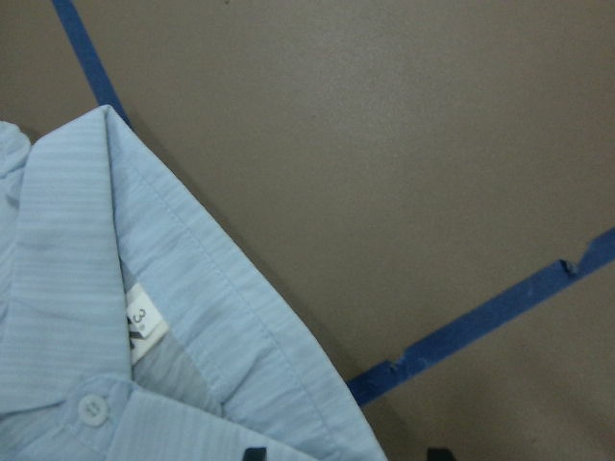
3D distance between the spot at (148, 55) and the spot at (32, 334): 0.138m
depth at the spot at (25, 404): 0.174m
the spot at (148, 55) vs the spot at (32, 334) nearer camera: The spot at (32, 334)
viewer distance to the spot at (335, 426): 0.155m
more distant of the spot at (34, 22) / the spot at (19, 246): The spot at (34, 22)
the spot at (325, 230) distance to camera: 0.180m
